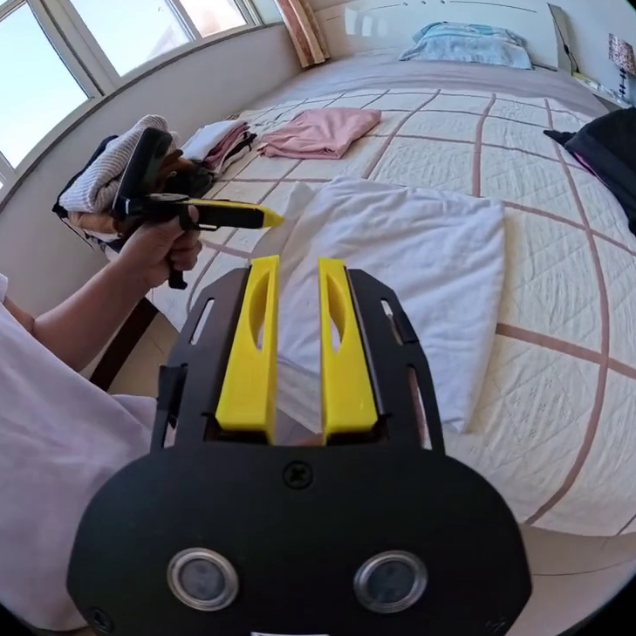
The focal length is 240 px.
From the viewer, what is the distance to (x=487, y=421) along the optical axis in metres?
0.180

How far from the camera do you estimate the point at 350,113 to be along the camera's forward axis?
18.81 inches

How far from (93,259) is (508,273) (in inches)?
61.55

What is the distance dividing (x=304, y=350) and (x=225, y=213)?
0.175 m

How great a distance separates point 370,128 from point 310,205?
313 millimetres

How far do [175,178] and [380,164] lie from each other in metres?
0.488

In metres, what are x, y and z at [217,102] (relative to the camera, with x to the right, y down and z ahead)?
(-0.583, -1.260, 1.010)

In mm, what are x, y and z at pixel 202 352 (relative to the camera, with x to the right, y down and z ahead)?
(-38, 12, 75)

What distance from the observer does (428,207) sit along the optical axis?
0.296 metres

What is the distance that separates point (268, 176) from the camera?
0.490 metres

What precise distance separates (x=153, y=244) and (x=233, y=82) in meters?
1.612

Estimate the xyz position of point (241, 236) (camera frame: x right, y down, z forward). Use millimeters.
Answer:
(-134, -141, 400)

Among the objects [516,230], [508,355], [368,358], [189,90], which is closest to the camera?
[368,358]

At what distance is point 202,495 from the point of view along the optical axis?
1.68 inches

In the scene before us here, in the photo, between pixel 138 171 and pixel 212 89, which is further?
pixel 212 89

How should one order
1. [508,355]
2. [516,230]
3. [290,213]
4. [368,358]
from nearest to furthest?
[368,358]
[508,355]
[516,230]
[290,213]

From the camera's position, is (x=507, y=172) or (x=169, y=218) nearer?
(x=169, y=218)

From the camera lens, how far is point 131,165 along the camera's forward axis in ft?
0.633

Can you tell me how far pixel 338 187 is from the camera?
37.4cm

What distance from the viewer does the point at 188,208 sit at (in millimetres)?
220

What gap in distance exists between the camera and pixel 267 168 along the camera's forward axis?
1.685 ft

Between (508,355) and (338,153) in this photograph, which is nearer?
(508,355)

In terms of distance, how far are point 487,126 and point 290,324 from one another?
607 millimetres
